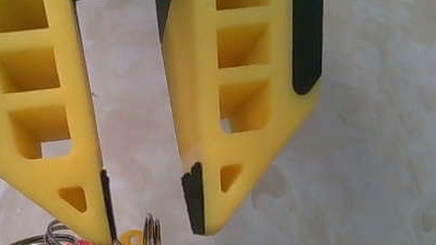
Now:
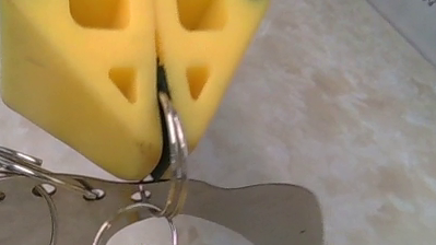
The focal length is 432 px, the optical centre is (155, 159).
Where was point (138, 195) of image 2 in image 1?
moved
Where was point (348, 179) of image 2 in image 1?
out of view
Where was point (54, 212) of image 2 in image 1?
moved
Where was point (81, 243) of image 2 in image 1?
moved
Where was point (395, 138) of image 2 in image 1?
out of view
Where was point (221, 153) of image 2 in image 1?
hidden
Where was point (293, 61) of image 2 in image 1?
out of view
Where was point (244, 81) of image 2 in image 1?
out of view
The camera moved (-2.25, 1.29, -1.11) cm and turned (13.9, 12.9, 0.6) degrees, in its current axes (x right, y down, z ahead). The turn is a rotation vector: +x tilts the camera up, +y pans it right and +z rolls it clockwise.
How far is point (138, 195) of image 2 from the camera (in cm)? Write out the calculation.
In image 1: it moved, so can't triangulate
Depth by eye ~ 11.0 cm
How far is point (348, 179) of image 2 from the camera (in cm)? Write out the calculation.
In image 1: out of view, so can't triangulate
Depth by eye ~ 37.6 cm
